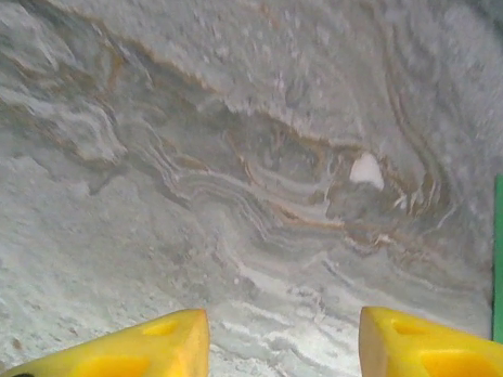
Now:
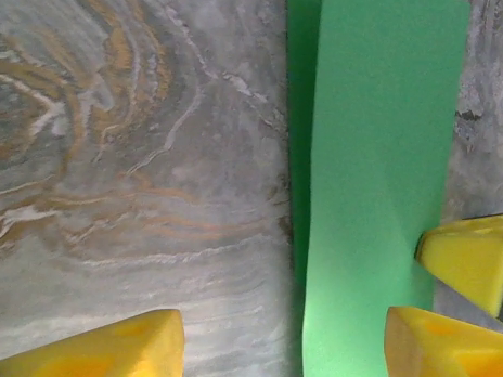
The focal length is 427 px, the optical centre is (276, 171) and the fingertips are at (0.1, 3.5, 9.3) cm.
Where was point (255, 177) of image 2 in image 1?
[474, 257]
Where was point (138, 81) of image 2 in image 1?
[432, 194]
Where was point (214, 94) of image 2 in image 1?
[460, 209]
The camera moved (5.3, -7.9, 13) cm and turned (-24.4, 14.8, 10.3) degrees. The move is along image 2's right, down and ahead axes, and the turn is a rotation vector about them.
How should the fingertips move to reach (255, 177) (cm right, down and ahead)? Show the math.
In image 1: (474, 257)
Lens distortion: small
With the camera's turn undone = (474, 257) rotated by (24.4, -14.8, -10.3) degrees = (349, 47)
Parallax in y = 47 - 177 = -130 px
Pixels from centre = 47 - 171 = -124 px
Depth = (focal length * move down - pixels from centre * move ahead) / parallax = (427 * (-7.9) - (-124) * 13) / (-130) = (-3373.3 - (-1612)) / (-130) = -1761.3 / (-130) = 13.5 cm
Right of the camera = (x - centre x) * depth / focal length = (255 - 276) * 13.5 / 427 = -0.7 cm
Down from the camera = (y - centre y) * depth / focal length = (177 - 171) * 13.5 / 427 = 0.2 cm
Offset = (right, down, depth) - fingertips = (-0.7, 0.2, 13.5) - (0.1, 3.5, 9.3) = (-0.8, -3.3, 4.2) cm
Would the fingertips close on that exact spot? no
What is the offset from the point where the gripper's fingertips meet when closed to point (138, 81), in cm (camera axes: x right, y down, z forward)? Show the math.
In image 1: (432, 194)
Lens distortion: small
With the camera's turn undone = (432, 194) rotated by (24.4, -14.8, -10.3) degrees = (307, -11)
Parallax in x = 307 - 138 = 169 px
Pixels from centre = 307 - 276 = 31 px
Depth = (focal length * move right - pixels from centre * move ahead) / parallax = (427 * 5.3 - 31 * 13) / 169 = (2263.1 - 403) / 169 = 1860.1 / 169 = 11.0 cm
Right of the camera = (x - centre x) * depth / focal length = (138 - 276) * 11.0 / 427 = -3.6 cm
Down from the camera = (y - centre y) * depth / focal length = (81 - 171) * 11.0 / 427 = -2.3 cm
Offset = (right, down, depth) - fingertips = (-3.6, -2.3, 11.0) - (0.1, 3.5, 9.3) = (-3.7, -5.8, 1.7) cm
Would the fingertips close on that exact spot? no
